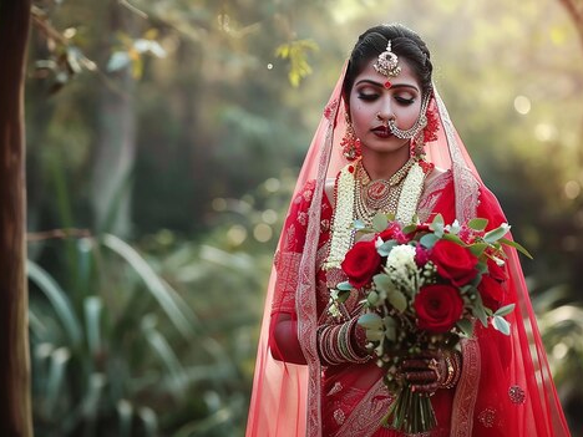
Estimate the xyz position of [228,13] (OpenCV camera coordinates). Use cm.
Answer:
(-27, -88, 415)

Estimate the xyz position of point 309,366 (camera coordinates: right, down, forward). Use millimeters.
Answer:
(45, 370, 2433)

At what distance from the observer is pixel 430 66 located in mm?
2527

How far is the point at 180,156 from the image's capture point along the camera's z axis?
13.1 m

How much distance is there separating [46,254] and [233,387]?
257cm

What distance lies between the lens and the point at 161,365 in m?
6.17

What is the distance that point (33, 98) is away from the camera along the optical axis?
8298mm

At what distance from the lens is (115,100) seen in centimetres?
890

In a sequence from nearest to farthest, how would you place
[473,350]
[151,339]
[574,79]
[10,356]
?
[473,350]
[10,356]
[151,339]
[574,79]

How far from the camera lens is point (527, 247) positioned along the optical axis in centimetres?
1018

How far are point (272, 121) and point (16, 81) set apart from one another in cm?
886

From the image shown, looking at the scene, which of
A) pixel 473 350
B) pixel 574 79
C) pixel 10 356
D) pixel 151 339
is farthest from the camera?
pixel 574 79

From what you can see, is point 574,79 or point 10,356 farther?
point 574,79

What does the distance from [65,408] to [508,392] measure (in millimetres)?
3788

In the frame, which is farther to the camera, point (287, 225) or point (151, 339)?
point (151, 339)

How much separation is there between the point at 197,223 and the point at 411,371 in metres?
10.6

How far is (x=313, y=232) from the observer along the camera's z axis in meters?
2.52

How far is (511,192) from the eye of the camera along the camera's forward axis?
10763mm

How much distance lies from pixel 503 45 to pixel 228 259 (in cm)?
676

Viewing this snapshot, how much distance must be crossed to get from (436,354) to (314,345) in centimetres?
32

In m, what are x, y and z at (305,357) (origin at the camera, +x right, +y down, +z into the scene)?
(0.04, 0.35, 2.44)

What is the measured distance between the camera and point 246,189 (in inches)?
510

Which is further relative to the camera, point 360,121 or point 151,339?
point 151,339
